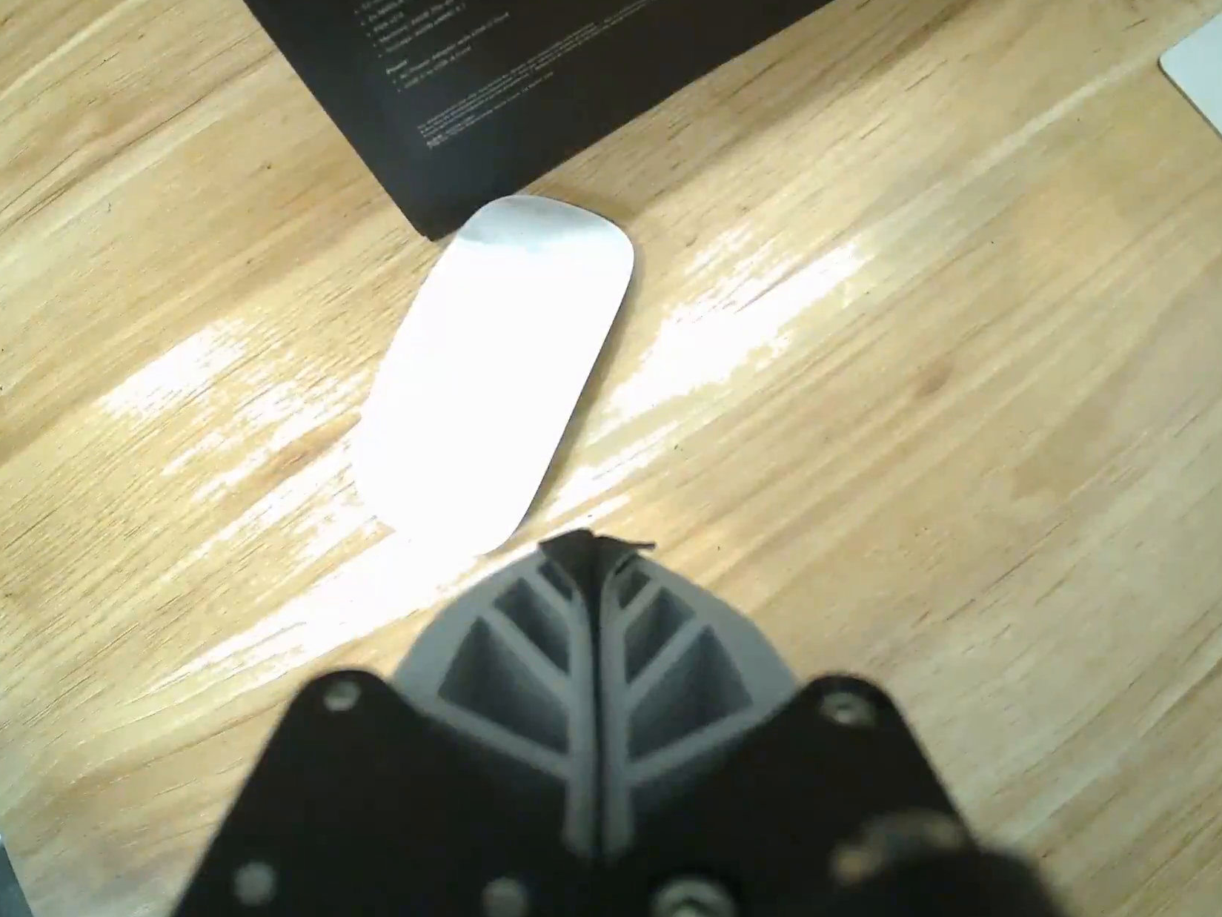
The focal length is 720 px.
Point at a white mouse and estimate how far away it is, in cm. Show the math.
Position in the image: (498, 343)
Opposite edges: (410, 535), (561, 203)
Span in pixels = √((561 − 410)² + (535 − 203)²) = 365 px
Physical span ≈ 11.1 cm
Depth = focal length × physical span ÷ span in pixels = 720 × 11.1 ÷ 365 = 21.9 cm
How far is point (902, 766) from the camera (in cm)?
6.5
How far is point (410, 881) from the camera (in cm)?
5.3
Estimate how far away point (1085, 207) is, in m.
0.222
